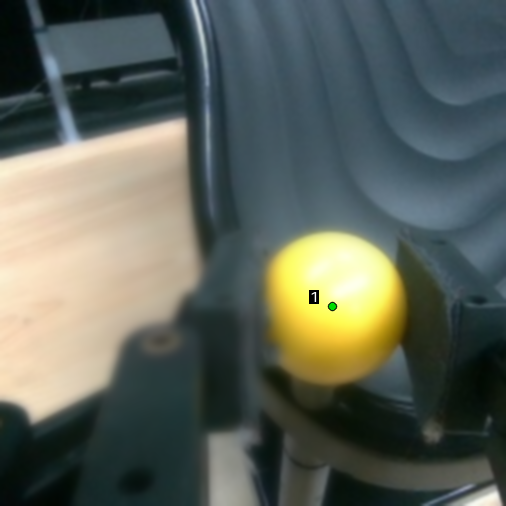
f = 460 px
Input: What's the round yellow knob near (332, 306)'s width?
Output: Approximately 28 millimeters
